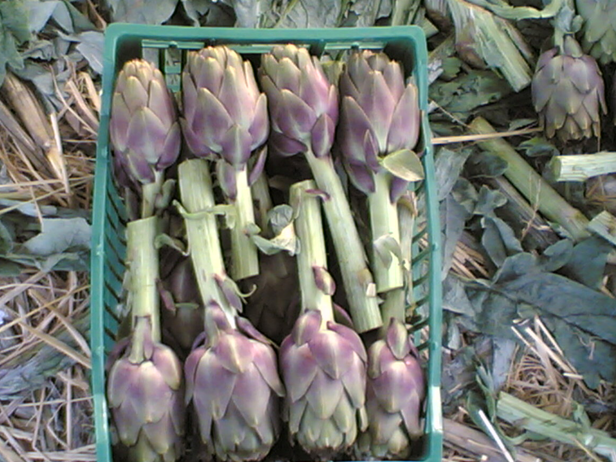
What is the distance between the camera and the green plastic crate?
104.7 cm

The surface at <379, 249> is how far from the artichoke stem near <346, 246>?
3.0 cm

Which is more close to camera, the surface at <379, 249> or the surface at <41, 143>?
the surface at <379, 249>

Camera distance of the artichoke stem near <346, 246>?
94.9 cm

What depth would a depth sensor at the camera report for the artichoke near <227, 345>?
89.9 cm

